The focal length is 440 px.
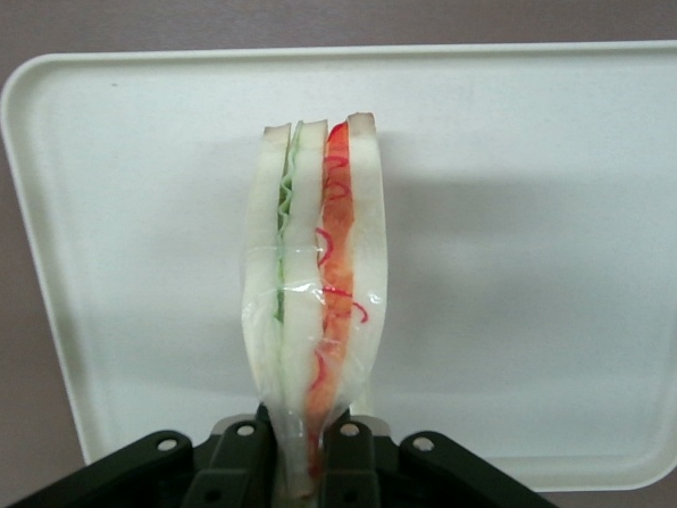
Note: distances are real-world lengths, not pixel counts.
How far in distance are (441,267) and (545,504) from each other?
0.16 meters

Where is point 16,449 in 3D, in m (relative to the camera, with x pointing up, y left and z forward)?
(-0.129, 0.213, 0.293)

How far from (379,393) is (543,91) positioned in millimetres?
192

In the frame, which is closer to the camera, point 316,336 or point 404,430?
point 316,336

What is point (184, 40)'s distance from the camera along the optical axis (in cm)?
21.5

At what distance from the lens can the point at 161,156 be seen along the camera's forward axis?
231mm

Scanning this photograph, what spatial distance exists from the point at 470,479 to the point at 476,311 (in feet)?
0.55

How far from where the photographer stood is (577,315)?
25.6cm

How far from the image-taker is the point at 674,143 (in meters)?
0.23

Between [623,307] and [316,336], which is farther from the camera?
[623,307]

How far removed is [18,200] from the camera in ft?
0.79

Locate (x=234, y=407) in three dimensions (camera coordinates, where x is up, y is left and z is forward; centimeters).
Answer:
(-9.7, 6.6, 27.9)

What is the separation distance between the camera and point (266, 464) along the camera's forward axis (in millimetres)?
113

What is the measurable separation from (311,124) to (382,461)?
0.13 metres

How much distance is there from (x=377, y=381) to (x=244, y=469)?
0.18 metres

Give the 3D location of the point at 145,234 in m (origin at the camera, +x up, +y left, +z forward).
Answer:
(0.011, 0.107, 0.245)

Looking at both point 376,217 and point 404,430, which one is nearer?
point 376,217

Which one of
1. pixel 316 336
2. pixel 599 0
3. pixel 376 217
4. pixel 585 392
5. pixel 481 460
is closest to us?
pixel 481 460

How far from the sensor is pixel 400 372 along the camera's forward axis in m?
0.27

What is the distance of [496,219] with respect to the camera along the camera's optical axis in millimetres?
237

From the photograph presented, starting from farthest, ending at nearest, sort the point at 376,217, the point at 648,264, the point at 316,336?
the point at 648,264 → the point at 376,217 → the point at 316,336

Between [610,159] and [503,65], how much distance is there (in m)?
0.08

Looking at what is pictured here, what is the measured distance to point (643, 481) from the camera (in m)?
0.29
